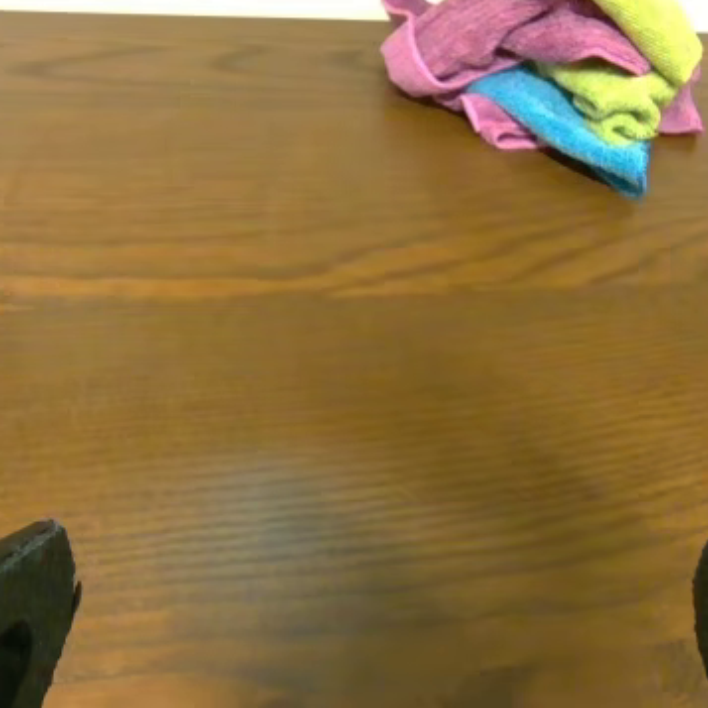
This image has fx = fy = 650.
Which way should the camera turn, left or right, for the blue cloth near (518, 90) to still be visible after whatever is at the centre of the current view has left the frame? Right.
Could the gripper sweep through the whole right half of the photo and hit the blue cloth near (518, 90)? Yes.
